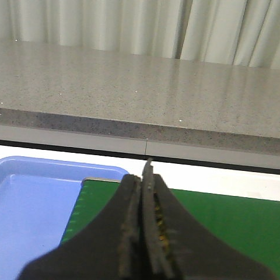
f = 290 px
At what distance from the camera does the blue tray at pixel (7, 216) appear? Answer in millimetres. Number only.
477
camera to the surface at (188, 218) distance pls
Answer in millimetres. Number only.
83
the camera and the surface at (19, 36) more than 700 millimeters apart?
Yes.
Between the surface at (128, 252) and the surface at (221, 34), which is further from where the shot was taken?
surface at (221, 34)
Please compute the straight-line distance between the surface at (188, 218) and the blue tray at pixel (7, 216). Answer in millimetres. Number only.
466
